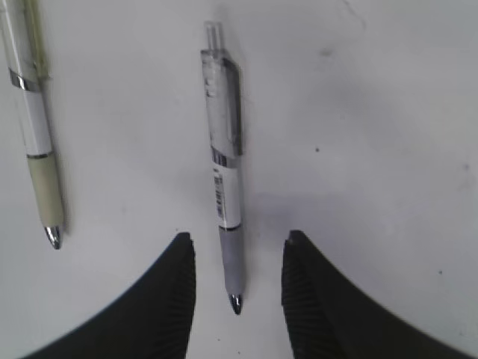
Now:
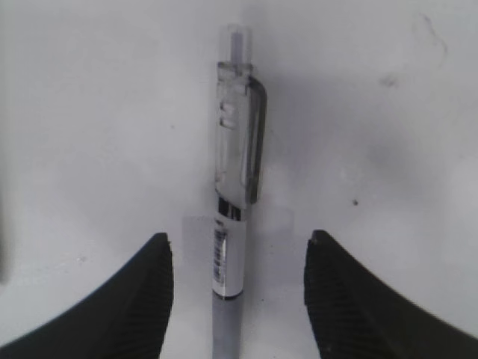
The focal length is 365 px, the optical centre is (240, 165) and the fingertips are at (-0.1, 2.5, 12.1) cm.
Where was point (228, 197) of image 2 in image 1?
[220, 149]
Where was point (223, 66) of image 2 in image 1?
[204, 53]
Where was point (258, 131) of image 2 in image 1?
[236, 98]
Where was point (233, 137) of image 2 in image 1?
[217, 104]
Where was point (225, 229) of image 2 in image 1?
[221, 175]
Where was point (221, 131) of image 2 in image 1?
[208, 100]
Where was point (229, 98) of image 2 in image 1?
[211, 75]
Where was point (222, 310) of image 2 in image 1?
[226, 238]
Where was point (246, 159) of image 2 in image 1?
[230, 122]
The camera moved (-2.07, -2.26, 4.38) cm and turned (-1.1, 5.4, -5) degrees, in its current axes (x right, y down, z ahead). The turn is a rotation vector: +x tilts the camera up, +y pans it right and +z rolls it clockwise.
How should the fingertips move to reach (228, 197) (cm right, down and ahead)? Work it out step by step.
Match in image 1: (220, 149)
Lens distortion: small
Without the rotation = (220, 149) rotated by (1.1, -5.4, 5) degrees = (187, 139)
Shift in y = 139 - 197 = -58 px
Pixels from centre = 139 - 165 = -26 px
Depth = (focal length × move down - pixels from centre × move ahead) / shift = (365 × (-2.26) - (-26) × 4.38) / (-58) = (-824.9 - (-113.88)) / (-58) = -711.02 / (-58) = 12.3 cm
Right of the camera = (x - centre x) × depth / focal length = (228 - 240) × 12.3 / 365 = -0.4 cm
Down from the camera = (y - centre y) × depth / focal length = (197 - 165) × 12.3 / 365 = 1.1 cm
From the fingertips = (right, down, depth) - fingertips = (-0.4, 1.1, 12.3) - (-0.1, 2.5, 12.1) = (-0.3, -1.4, 0.2) cm
Between the fingers? maybe
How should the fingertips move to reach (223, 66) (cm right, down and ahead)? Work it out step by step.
Match in image 1: (204, 53)
Lens distortion: small
Without the rotation = (204, 53) rotated by (1.1, -5.4, 5) degrees = (179, 40)
Shift in x = 179 - 223 = -44 px
Pixels from centre = 179 - 240 = -61 px
Depth = (focal length × move right - pixels from centre × move ahead) / shift = (365 × (-2.07) - (-61) × 4.38) / (-44) = (-755.55 - (-267.18)) / (-44) = -488.37 / (-44) = 11.1 cm
Right of the camera = (x - centre x) × depth / focal length = (223 - 240) × 11.1 / 365 = -0.5 cm
Down from the camera = (y - centre y) × depth / focal length = (66 - 165) × 11.1 / 365 = -3.0 cm
From the fingertips = (right, down, depth) - fingertips = (-0.5, -3.0, 11.1) - (-0.1, 2.5, 12.1) = (-0.4, -5.5, -1.0) cm
Between the fingers? no
